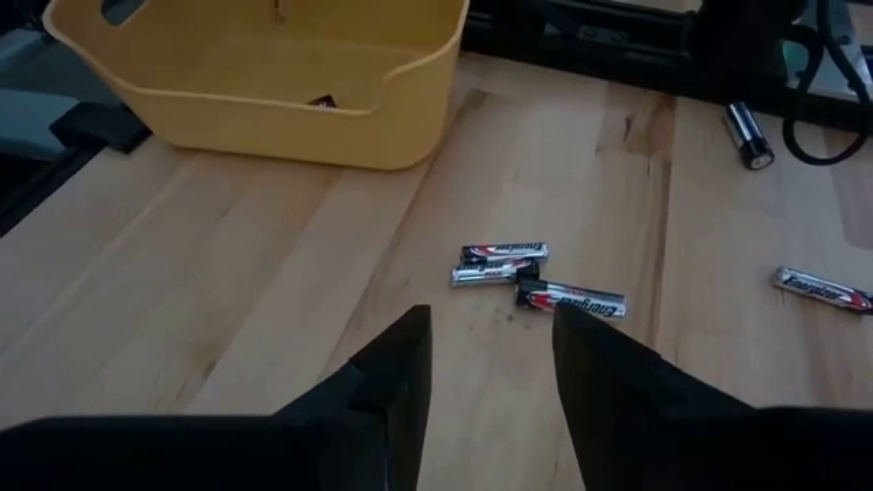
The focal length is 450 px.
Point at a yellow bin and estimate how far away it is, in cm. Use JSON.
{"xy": [220, 67], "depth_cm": 31.6}
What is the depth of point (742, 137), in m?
0.27
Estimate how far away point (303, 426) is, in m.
0.04
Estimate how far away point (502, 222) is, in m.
0.24
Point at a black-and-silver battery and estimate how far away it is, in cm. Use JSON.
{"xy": [756, 154], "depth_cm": 26.3}
